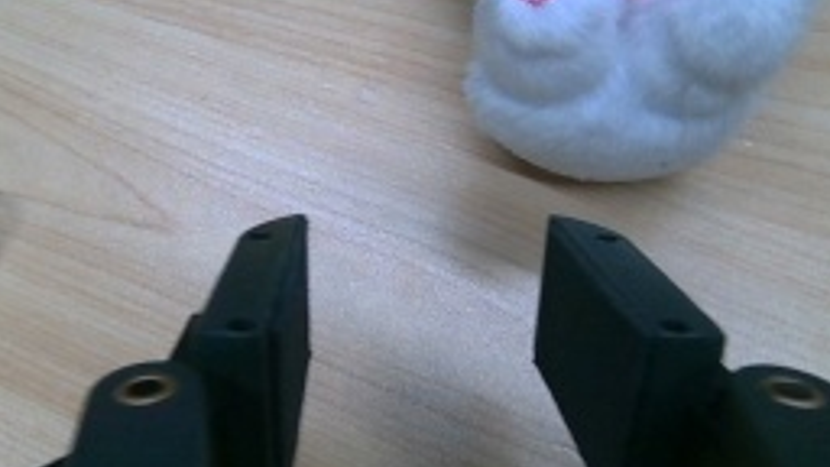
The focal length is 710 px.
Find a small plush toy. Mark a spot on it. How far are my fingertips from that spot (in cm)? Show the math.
Where the fingertips would meet: at (423, 303), depth ≈ 11.2 cm
Small plush toy: at (643, 1), depth ≈ 11.0 cm
Forward = object depth - fingertip depth = 11.0 - 11.2 = -0.2 cm
Right of the fingertips ≈ 3.4 cm
Down from the fingertips ≈ -4.7 cm
Total distance = sqrt(forward^2 + right^2 + down^2) = sqrt((-0.2)^2 + 3.4^2 + (-4.7)^2) = 5.8 cm
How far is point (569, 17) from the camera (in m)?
0.107
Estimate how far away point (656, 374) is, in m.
0.074
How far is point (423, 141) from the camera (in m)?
0.154
